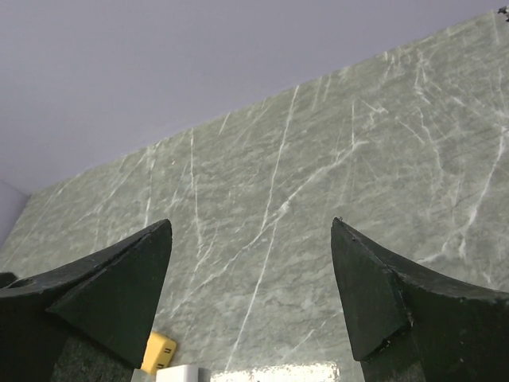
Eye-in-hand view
the yellow block approach depth from the fingertips:
10 mm
the yellow block sideways distance from gripper:
113 mm left
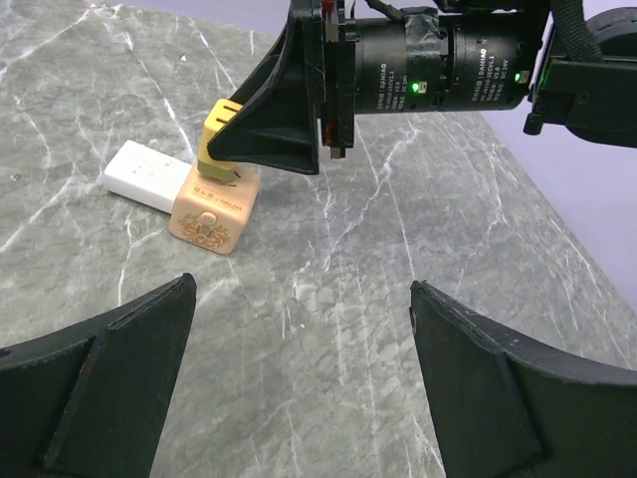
the beige socket block approach depth from the fingertips:
127 mm
the beige socket block sideways distance from gripper:
77 mm left
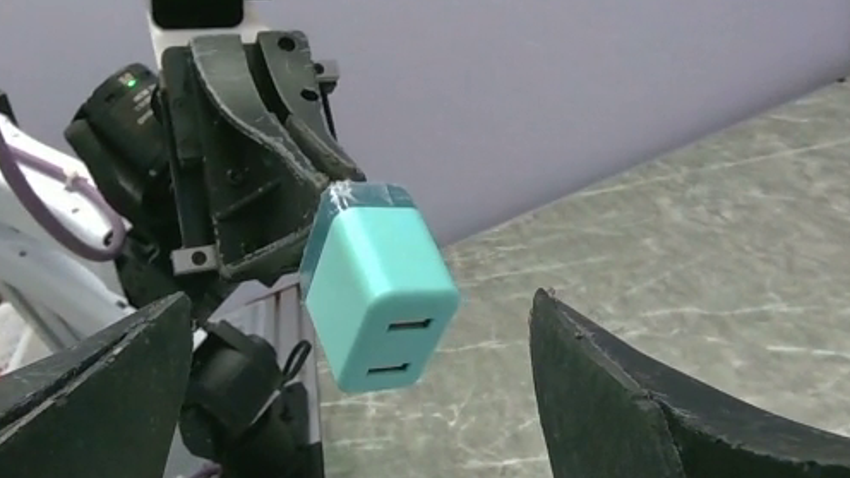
the teal plug approach depth from the fingertips:
7 mm
the teal plug sideways distance from gripper:
5 mm right
